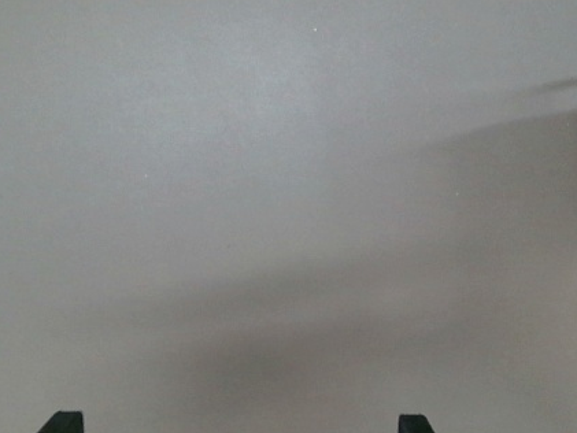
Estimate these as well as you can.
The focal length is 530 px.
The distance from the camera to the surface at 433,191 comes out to 55.5 cm.
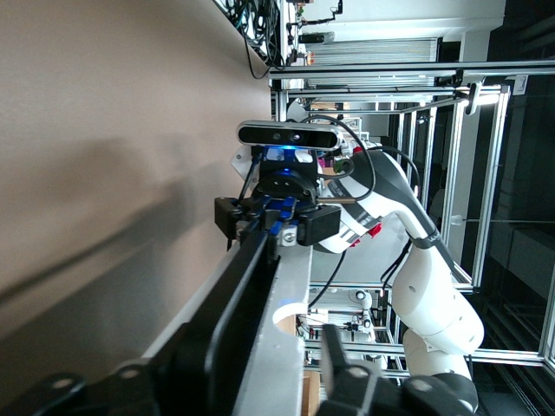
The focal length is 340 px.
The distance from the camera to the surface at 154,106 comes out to 40.9 cm.
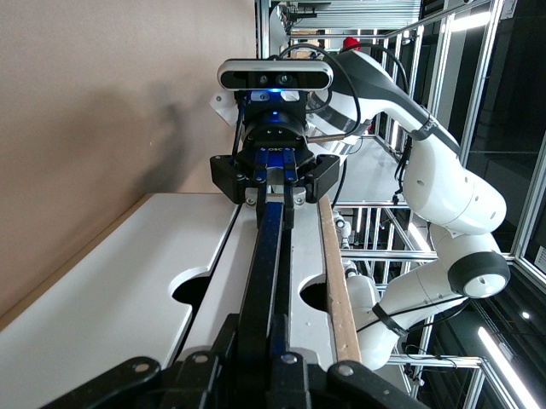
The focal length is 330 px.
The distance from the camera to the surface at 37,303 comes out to 20.9 cm.
